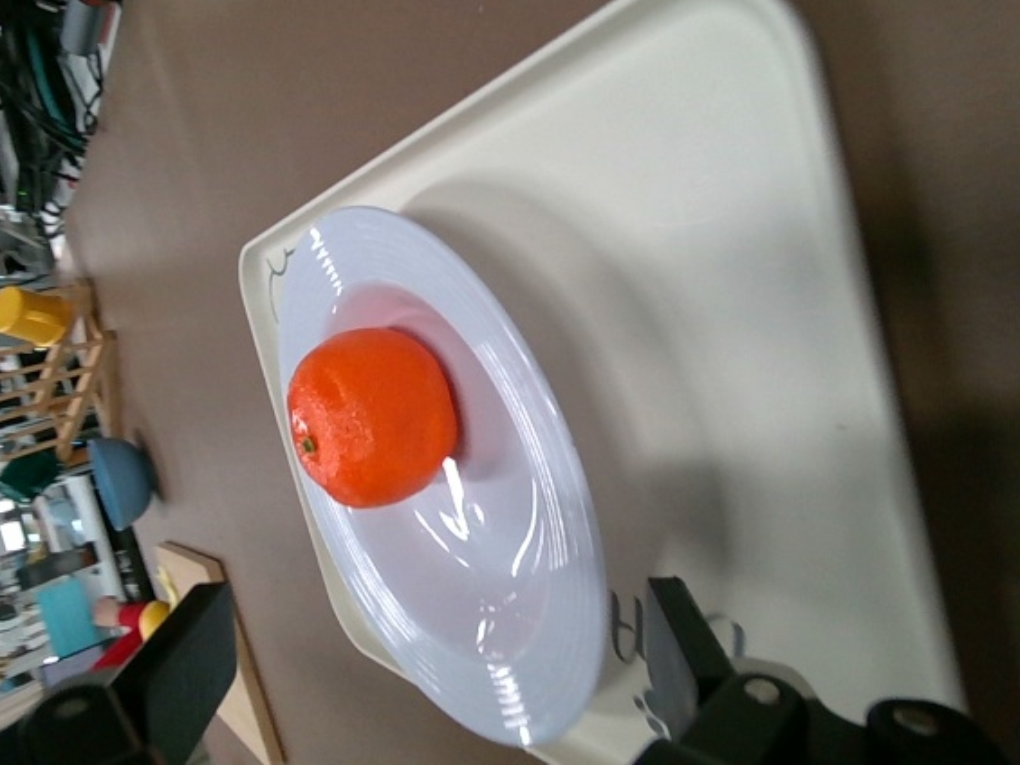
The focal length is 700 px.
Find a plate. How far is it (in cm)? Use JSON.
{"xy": [473, 576], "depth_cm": 32.3}
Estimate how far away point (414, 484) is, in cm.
28.4
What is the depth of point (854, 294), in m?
0.158
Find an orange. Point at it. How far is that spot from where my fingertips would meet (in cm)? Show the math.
Where the fingertips would meet: pixel (442, 589), depth ~ 16.4 cm
Orange: pixel (369, 394), depth ~ 26.6 cm
Ahead = object depth - fingertip depth = 26.6 - 16.4 = 10.2 cm
Right of the fingertips ~ -3.4 cm
Down from the fingertips ~ -3.7 cm
Distance = sqrt(ahead**2 + right**2 + down**2) = sqrt(10.2**2 + (-3.4)**2 + (-3.7)**2) = 11.4 cm
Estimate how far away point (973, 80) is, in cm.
13.5
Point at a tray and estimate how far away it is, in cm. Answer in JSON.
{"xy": [641, 192], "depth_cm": 19.7}
